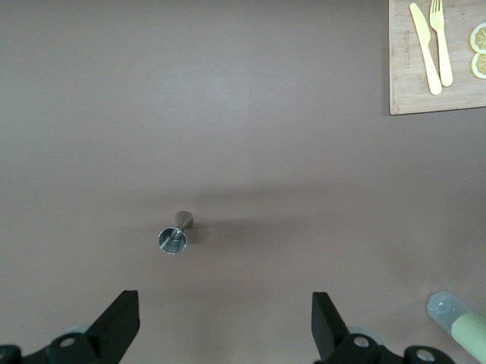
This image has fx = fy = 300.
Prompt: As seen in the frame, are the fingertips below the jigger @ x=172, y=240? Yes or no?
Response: Yes

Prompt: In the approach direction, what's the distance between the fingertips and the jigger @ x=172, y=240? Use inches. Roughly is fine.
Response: 14 inches

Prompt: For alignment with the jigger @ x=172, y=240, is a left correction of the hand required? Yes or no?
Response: Yes

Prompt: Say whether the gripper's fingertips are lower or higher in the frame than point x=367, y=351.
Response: Higher

